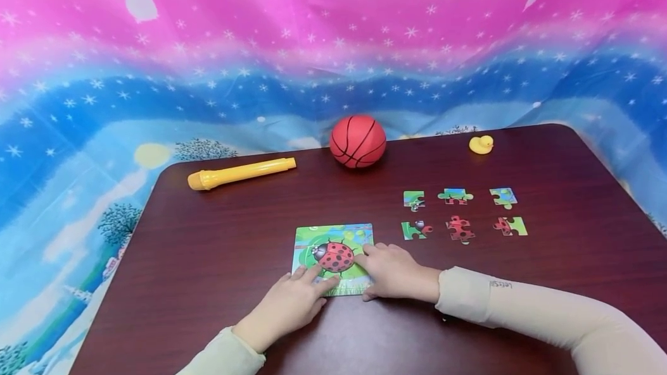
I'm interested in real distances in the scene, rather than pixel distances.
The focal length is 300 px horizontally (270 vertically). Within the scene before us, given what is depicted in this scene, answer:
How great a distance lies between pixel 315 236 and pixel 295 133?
28.5 centimetres

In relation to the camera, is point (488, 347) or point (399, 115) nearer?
point (488, 347)

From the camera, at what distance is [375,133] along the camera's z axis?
0.600 meters

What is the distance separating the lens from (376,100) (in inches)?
25.06

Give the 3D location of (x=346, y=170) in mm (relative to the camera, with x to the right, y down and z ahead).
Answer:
(30, -42, 678)

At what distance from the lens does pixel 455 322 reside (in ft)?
1.454

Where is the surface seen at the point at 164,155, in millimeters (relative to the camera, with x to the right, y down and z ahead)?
(-401, -84, 745)

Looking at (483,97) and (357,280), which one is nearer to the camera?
(357,280)

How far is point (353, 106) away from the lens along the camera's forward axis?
637mm

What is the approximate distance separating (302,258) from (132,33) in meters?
0.474

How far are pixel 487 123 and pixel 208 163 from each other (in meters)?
0.696

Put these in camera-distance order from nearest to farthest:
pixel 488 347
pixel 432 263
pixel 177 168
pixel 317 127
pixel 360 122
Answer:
pixel 488 347 → pixel 432 263 → pixel 360 122 → pixel 317 127 → pixel 177 168

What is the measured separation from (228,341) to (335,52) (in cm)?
51.4

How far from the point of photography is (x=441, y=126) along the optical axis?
0.708m

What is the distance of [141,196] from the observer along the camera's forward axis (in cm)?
69.1

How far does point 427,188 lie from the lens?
0.620 metres

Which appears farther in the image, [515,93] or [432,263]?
[515,93]

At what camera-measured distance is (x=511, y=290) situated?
1.128 ft

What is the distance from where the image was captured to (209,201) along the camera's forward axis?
0.682 metres

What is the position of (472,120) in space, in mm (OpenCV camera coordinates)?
(337, -181, 703)

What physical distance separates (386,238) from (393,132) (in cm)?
30.5

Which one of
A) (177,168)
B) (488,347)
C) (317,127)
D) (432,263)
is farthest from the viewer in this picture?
(177,168)

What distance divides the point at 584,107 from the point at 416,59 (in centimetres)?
43.4
